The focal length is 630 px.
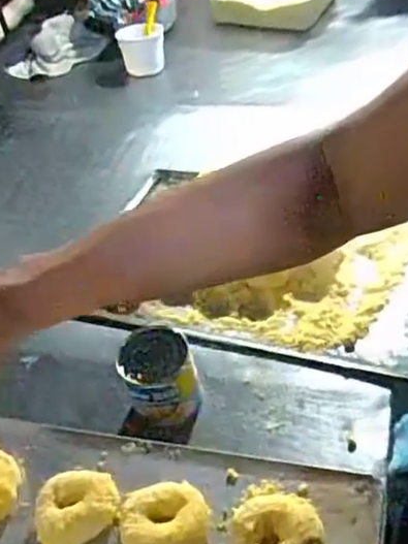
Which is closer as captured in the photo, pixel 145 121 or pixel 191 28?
pixel 145 121

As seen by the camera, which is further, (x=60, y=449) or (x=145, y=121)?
(x=145, y=121)

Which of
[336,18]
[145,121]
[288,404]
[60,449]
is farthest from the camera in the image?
[336,18]

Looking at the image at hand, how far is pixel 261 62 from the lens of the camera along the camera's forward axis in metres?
1.293

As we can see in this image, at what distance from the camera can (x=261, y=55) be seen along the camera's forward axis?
1.311 m

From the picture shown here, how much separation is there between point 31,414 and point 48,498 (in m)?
0.196

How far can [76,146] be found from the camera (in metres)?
1.096

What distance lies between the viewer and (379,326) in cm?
69.0

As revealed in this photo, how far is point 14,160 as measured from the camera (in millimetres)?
1049

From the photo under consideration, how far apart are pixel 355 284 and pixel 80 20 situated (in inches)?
40.71

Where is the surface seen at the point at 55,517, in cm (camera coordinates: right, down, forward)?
(-10.9, 18.1, 45.3)

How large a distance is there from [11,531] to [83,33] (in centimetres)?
120.4

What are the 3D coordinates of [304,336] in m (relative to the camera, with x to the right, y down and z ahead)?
(0.110, 0.072, 0.695)

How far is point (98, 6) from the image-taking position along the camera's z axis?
4.423 ft

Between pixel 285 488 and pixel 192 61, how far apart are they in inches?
40.09

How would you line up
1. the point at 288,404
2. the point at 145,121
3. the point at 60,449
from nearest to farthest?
the point at 60,449, the point at 288,404, the point at 145,121

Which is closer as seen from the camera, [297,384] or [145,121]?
[297,384]

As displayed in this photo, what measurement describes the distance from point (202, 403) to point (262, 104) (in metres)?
0.665

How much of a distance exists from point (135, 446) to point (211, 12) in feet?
3.763

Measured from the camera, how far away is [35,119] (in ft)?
3.741

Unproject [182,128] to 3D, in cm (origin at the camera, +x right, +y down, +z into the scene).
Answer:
(-3.8, -24.5, 110.6)

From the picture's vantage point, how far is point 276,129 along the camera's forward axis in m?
1.190

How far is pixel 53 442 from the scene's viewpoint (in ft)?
1.742
